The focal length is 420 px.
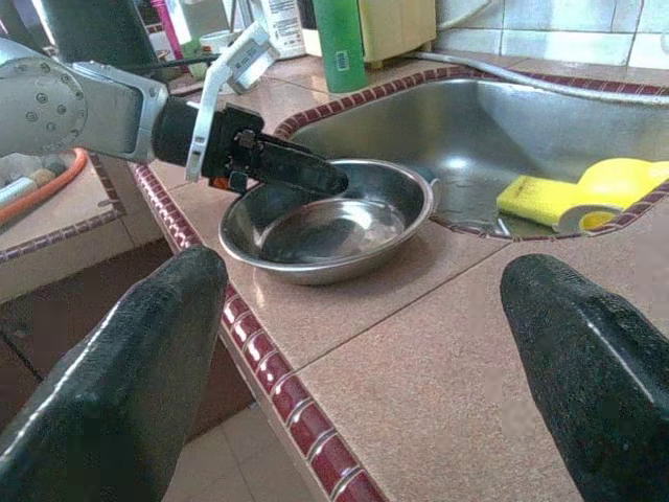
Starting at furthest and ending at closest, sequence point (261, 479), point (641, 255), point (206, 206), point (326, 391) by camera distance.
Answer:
1. point (261, 479)
2. point (206, 206)
3. point (641, 255)
4. point (326, 391)

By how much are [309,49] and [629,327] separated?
32.18 inches

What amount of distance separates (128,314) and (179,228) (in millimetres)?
306

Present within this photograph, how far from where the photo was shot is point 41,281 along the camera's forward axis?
62.3cm

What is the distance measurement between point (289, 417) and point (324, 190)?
18.1 centimetres

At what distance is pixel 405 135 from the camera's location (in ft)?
2.079

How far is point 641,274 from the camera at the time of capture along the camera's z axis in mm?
223

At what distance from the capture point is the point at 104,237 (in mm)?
641

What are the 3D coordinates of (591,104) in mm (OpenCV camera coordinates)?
(286, -160, 469)

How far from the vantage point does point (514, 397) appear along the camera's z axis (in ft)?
0.582

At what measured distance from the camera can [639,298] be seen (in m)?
0.210

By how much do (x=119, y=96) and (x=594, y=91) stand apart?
0.471 m

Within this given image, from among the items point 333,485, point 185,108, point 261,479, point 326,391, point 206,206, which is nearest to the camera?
point 333,485

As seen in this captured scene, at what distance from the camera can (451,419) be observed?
0.175 m

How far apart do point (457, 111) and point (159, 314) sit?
628 mm

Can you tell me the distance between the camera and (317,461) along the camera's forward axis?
0.176 metres

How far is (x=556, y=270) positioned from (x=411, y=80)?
594 millimetres

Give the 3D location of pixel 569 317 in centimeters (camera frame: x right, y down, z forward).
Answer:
(3.9, 1.2, 7.1)

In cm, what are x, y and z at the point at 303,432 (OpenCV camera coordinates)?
(-1.4, 8.3, 18.7)

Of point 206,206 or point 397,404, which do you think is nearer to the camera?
point 397,404

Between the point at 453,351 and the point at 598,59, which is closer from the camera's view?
the point at 453,351

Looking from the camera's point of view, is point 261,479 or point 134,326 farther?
point 261,479

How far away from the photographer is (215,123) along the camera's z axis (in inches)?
11.17
